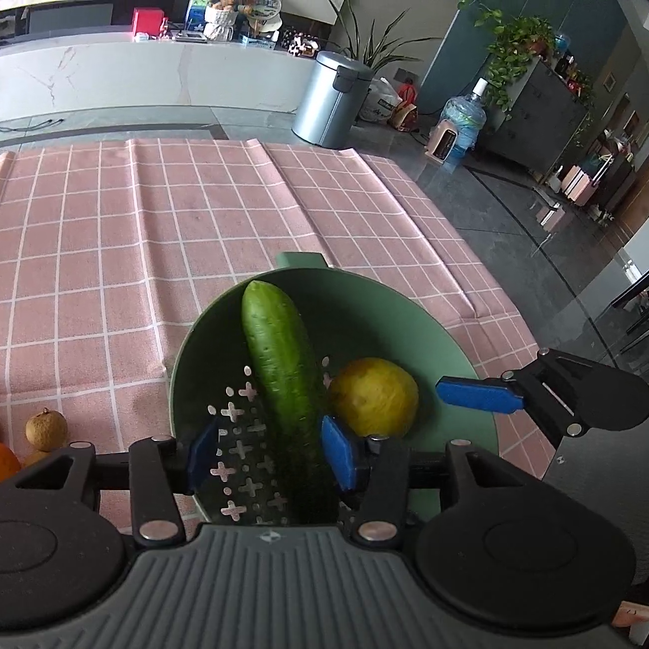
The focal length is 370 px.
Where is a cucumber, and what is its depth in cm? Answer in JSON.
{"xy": [282, 357], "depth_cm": 20.0}
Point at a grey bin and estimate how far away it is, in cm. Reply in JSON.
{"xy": [335, 95], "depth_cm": 124.7}
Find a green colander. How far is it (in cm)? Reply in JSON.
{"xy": [355, 316], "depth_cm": 25.9}
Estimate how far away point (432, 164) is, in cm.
176.4
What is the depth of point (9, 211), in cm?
30.2
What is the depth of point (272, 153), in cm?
47.8
